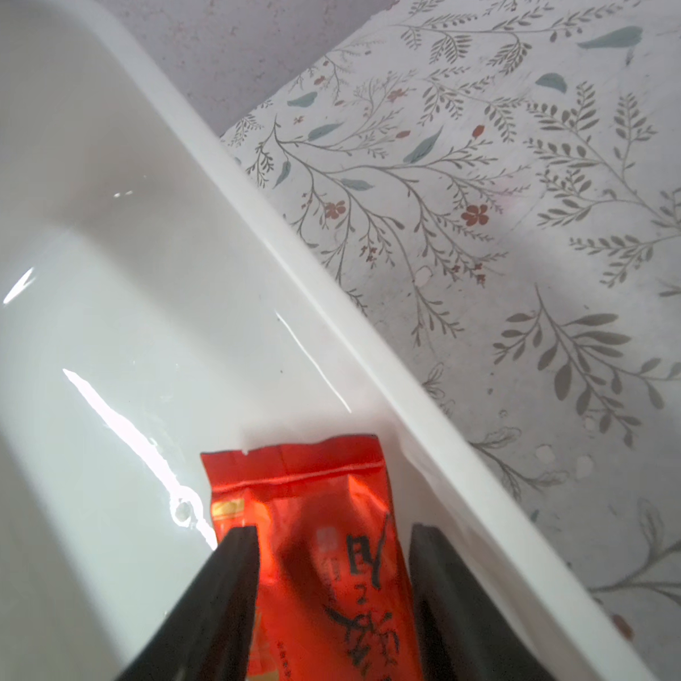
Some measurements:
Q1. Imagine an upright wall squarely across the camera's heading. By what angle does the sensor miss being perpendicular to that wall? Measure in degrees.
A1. 38

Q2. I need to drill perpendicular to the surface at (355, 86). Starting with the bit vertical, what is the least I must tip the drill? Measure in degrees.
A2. 0

